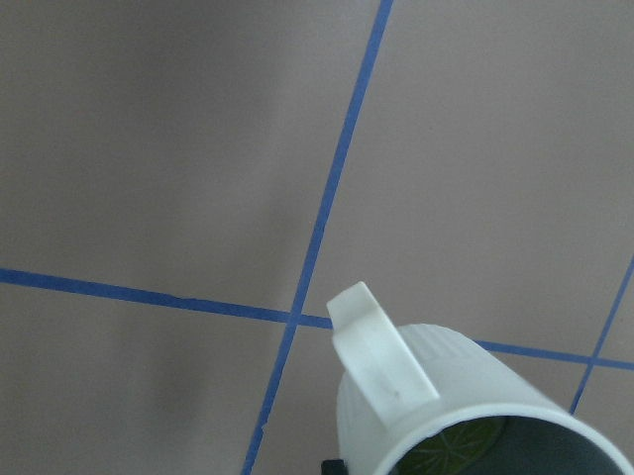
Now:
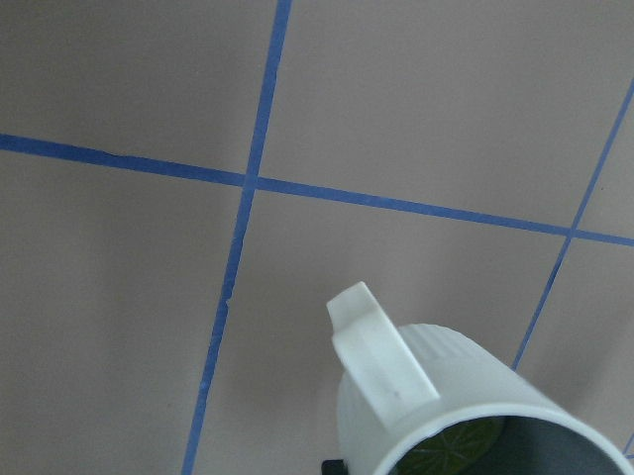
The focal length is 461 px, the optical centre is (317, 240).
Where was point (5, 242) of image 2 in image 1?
[76, 373]
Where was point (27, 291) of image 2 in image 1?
[87, 416]
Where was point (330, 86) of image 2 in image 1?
[369, 237]
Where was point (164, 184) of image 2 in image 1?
[219, 322]
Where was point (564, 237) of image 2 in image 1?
[585, 365]
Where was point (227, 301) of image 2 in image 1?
[262, 426]
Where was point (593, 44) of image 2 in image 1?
[608, 194]
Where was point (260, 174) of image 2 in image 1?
[303, 312]
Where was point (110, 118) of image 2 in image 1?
[179, 267]
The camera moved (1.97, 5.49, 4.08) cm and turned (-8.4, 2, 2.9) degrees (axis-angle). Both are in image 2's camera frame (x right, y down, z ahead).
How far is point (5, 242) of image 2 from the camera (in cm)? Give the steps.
Same point in image 1: (76, 373)
Lens distortion: small
Without the rotation = (76, 373) rotated by (8.4, -2, -2.9) degrees = (69, 316)
Disparity in y = 316 - 242 = 74 px
Pixels from centre = 316 - 240 = 76 px
Depth = (focal length * move down - pixels from centre * move ahead) / disparity = (461 * 5.49 - 76 * 4.08) / 74 = (2530.89 - 310.08) / 74 = 2220.81 / 74 = 30.0 cm
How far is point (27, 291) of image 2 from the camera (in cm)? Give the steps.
Same point in image 1: (87, 416)
Lens distortion: small
Without the rotation = (87, 416) rotated by (8.4, -2, -2.9) degrees = (85, 356)
Disparity in y = 356 - 291 = 65 px
Pixels from centre = 356 - 240 = 116 px
Depth = (focal length * move down - pixels from centre * move ahead) / disparity = (461 * 5.49 - 116 * 4.08) / 65 = (2530.89 - 473.28) / 65 = 2057.61 / 65 = 31.7 cm
